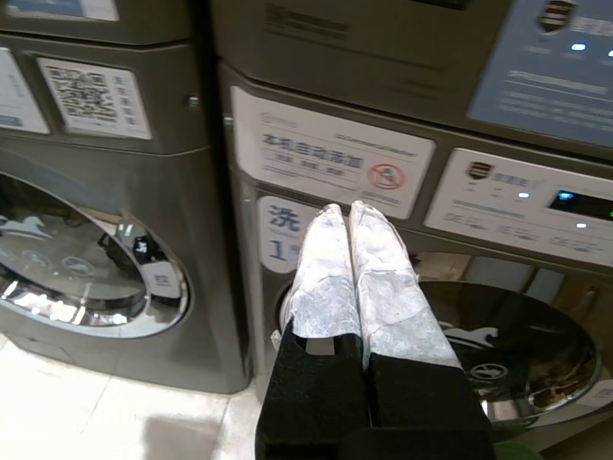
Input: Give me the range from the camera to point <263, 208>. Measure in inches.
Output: 20.1 in
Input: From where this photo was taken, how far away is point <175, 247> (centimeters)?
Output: 65.8 cm
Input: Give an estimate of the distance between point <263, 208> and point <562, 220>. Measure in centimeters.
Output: 30.6 cm
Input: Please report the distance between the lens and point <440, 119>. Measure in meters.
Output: 0.354 m
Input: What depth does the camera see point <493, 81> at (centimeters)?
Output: 31.9 cm
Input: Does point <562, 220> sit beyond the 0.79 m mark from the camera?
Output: No
